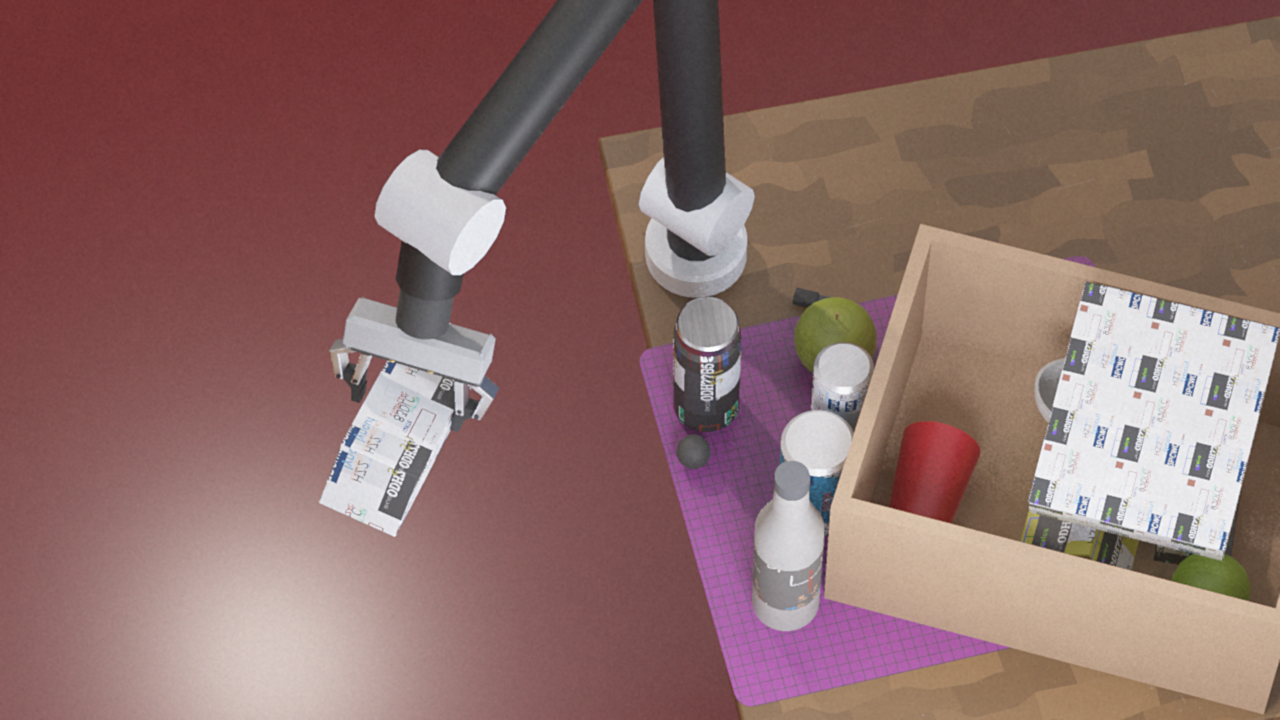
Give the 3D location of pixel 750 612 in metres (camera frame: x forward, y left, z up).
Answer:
(3.660, -0.098, -0.225)

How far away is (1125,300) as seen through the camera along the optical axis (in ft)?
11.648

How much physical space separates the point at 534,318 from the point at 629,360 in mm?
121

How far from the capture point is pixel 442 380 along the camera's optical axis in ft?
11.400

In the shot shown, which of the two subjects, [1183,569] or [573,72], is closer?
[573,72]

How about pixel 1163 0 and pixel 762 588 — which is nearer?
pixel 762 588

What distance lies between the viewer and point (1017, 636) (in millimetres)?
3620

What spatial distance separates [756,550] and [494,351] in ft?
3.598

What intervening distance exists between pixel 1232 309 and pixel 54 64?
1725mm

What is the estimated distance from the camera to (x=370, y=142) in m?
4.755

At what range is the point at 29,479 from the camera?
14.868ft

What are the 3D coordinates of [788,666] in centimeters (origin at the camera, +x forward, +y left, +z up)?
(363.3, -13.1, -27.1)

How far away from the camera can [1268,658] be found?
351.7 cm

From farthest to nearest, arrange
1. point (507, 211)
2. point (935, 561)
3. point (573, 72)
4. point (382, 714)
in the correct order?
point (507, 211)
point (382, 714)
point (935, 561)
point (573, 72)

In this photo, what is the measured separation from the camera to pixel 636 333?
4623mm

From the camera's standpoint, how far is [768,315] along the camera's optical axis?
3.817 m

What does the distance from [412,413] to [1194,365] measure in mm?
676
